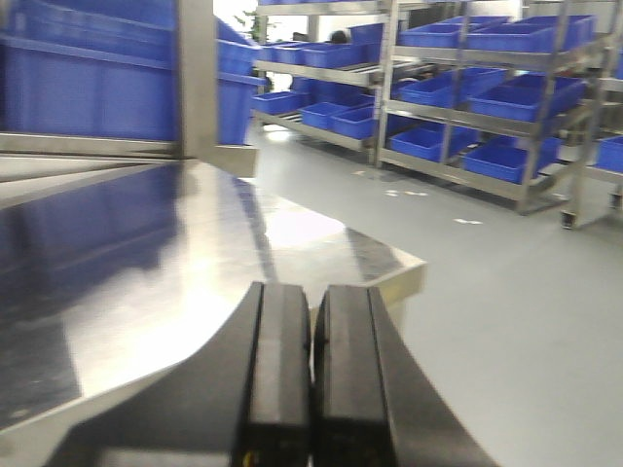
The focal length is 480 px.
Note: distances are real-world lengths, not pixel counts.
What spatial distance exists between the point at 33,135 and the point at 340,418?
31.02 inches

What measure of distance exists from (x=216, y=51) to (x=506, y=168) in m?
2.445

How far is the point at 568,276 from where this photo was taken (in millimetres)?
2155

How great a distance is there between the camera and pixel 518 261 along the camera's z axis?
2.282 m

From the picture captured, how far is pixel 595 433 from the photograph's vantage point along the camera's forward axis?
128.6cm

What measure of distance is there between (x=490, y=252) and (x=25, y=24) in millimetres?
2161

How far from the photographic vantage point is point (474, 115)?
302.2 cm

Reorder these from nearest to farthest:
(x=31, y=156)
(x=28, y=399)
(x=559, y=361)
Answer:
(x=28, y=399) < (x=31, y=156) < (x=559, y=361)

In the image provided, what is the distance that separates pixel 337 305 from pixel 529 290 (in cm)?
215.5

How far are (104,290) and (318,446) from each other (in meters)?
0.367

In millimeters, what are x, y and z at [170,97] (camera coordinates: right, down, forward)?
(-238, -210, 879)

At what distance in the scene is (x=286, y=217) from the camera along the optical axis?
0.597 metres

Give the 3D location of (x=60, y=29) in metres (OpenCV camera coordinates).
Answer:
(-0.366, -0.279, 0.737)

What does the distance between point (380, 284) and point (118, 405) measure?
0.388 meters

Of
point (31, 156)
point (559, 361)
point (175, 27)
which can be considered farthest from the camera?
point (559, 361)

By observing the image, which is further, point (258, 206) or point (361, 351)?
point (258, 206)

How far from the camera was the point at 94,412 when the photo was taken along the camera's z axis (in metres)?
0.288

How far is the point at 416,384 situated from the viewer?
0.083 m

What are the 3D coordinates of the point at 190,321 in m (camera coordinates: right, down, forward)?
(-0.083, 0.082, 0.362)

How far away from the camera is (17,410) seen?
0.270 metres

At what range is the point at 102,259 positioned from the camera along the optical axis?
460 millimetres

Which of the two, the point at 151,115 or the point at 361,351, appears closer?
the point at 361,351
